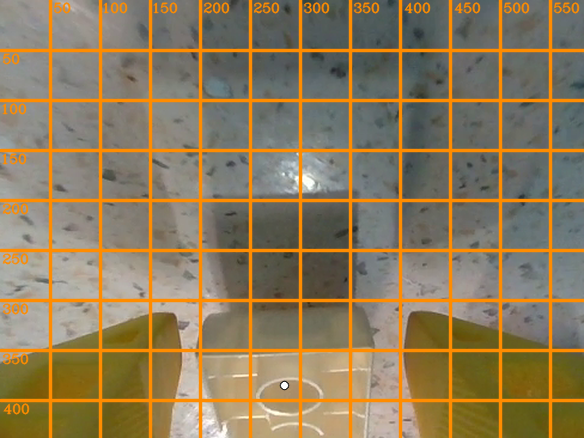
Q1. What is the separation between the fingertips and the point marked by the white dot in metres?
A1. 0.009 m

